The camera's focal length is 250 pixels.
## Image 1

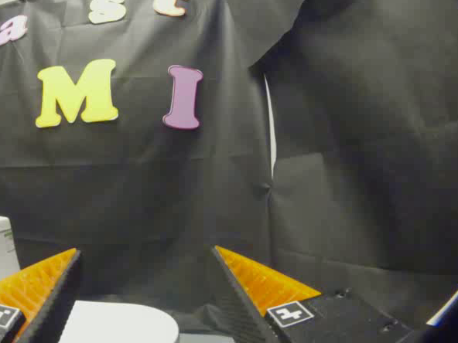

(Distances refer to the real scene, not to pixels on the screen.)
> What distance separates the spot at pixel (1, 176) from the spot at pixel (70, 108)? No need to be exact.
Best guess: 515 mm.
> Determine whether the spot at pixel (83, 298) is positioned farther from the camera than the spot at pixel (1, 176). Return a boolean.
true
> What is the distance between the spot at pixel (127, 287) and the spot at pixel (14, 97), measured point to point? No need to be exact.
Looks like 1219 mm.
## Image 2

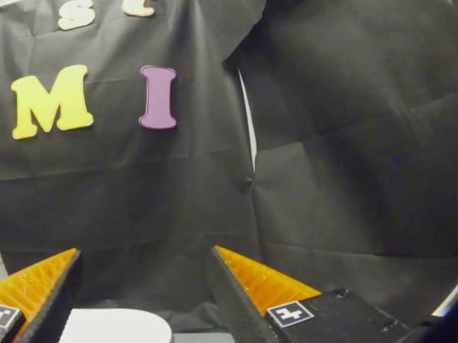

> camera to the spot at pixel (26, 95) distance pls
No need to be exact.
Approximately 792 mm.
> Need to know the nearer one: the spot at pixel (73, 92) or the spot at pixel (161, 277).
The spot at pixel (73, 92) is closer.
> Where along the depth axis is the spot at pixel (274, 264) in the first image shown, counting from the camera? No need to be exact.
The spot at pixel (274, 264) in the first image shown sits about 850 mm away.
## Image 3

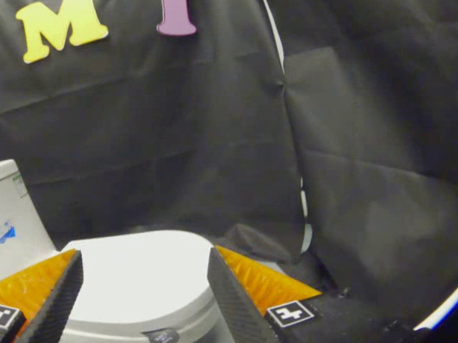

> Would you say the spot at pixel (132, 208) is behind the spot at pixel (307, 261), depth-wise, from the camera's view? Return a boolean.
true
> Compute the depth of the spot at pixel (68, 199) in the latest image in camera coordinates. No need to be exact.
Roughly 973 mm.
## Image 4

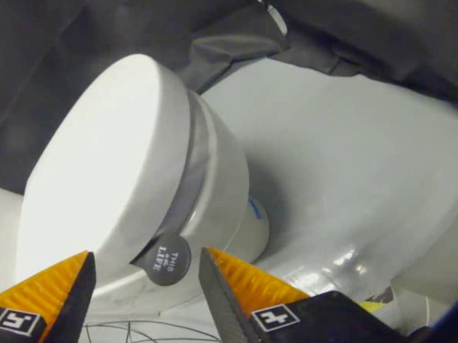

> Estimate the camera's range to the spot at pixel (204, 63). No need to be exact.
It's 808 mm away.
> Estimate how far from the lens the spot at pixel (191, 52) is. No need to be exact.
It's roughly 799 mm from the lens.
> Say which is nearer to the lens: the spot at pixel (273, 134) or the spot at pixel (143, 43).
The spot at pixel (273, 134) is nearer the lens.
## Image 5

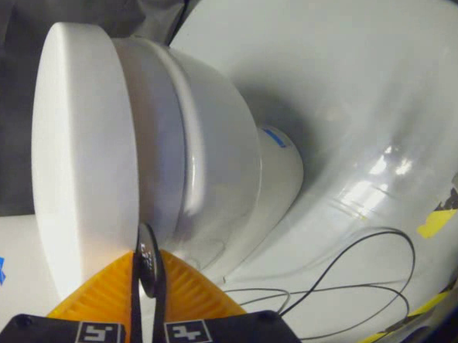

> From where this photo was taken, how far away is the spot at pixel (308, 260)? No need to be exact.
It's roughly 332 mm from the lens.
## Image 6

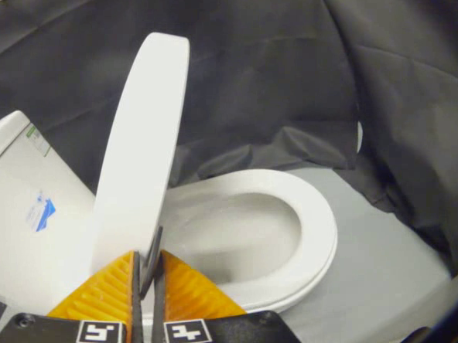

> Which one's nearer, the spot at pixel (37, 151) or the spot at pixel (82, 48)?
The spot at pixel (37, 151) is in front.
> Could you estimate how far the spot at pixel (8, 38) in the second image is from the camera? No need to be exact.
It's about 728 mm away.
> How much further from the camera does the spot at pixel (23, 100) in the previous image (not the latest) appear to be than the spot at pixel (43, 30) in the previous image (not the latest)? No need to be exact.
My estimate is 107 mm.
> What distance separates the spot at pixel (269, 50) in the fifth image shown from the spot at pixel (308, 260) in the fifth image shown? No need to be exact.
approx 388 mm
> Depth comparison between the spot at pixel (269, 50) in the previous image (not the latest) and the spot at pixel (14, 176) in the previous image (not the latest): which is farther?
Probably the spot at pixel (14, 176) in the previous image (not the latest).
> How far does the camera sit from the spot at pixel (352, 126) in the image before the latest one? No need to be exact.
Around 304 mm.
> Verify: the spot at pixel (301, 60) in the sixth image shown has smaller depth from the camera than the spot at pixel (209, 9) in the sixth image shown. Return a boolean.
false
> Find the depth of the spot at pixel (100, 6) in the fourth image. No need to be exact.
It's 551 mm away.
